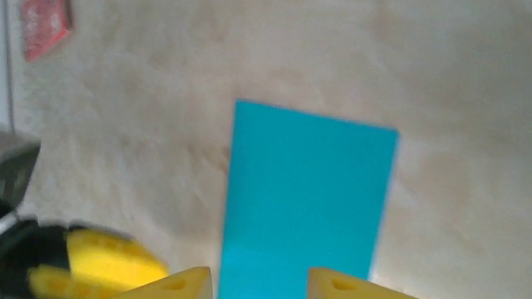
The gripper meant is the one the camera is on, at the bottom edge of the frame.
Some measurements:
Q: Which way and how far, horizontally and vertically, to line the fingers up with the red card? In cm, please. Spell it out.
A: Twenty-four centimetres left; five centimetres up.
